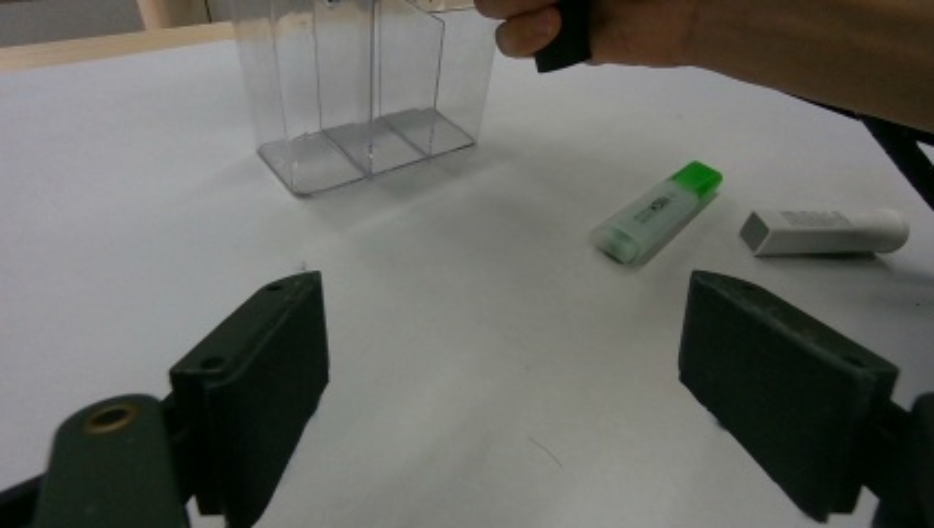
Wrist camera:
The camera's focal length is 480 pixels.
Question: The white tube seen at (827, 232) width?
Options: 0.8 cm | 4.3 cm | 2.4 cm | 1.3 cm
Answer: 2.4 cm

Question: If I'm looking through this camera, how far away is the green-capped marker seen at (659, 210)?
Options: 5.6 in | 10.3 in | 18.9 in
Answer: 10.3 in

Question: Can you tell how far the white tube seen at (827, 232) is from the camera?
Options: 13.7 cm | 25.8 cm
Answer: 25.8 cm

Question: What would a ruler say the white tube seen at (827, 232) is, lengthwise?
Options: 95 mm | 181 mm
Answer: 95 mm

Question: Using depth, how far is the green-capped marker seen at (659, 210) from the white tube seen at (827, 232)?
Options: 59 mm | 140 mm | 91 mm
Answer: 91 mm

